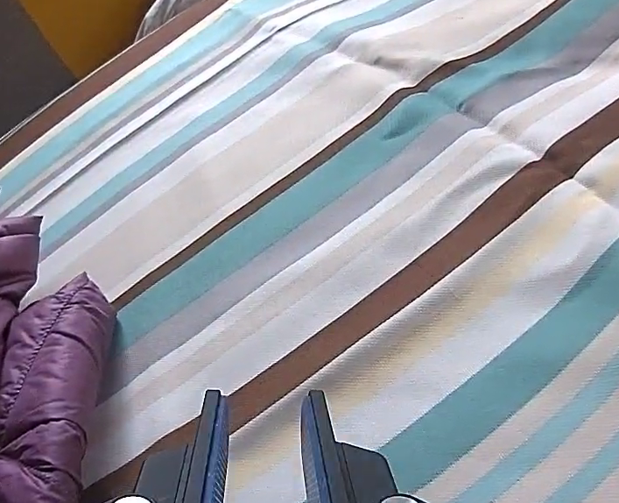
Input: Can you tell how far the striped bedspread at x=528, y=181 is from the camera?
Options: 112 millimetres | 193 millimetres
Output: 193 millimetres
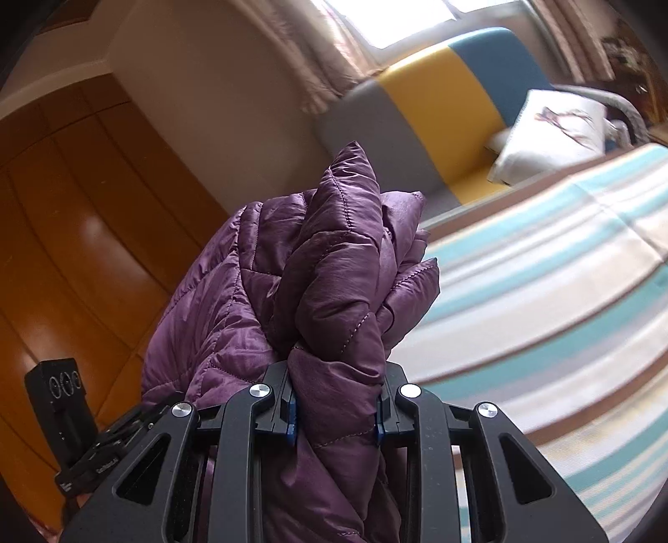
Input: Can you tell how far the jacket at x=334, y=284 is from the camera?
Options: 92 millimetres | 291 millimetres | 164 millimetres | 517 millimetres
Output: 92 millimetres
